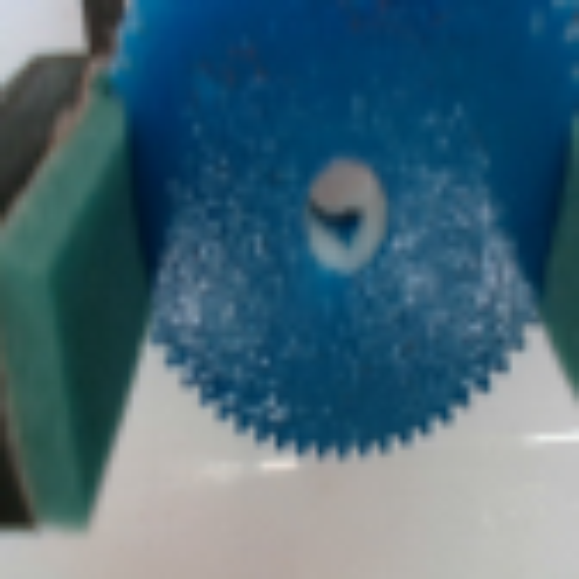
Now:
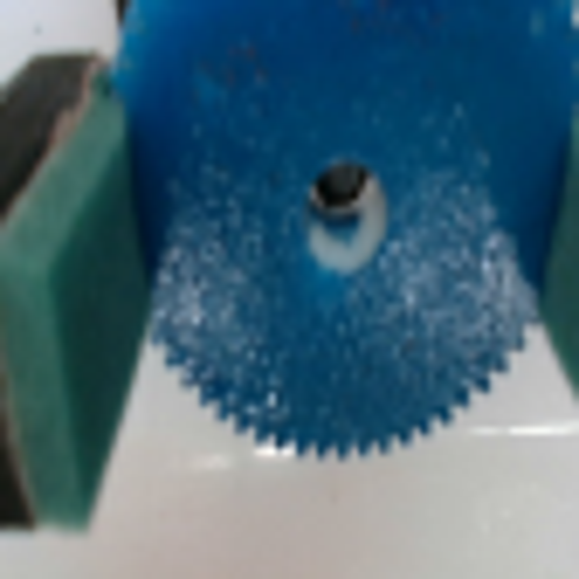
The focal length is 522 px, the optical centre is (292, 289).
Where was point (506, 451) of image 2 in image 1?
[514, 458]
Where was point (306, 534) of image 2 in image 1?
[313, 548]
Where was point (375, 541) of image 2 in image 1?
[383, 552]
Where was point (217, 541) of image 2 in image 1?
[221, 558]
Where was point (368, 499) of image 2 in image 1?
[376, 511]
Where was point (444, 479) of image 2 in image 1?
[452, 488]
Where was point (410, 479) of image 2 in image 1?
[417, 489]
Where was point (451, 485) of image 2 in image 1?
[459, 494]
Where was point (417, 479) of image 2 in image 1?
[424, 489]
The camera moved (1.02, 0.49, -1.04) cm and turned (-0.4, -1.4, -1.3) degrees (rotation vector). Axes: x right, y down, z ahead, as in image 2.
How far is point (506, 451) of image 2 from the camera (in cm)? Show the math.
In image 1: (514, 458)
Lens distortion: too large to triangulate
Depth ~ 38.1 cm
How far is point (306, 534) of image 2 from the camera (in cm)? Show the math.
In image 1: (313, 548)
Lens distortion: too large to triangulate
Depth ~ 39.6 cm
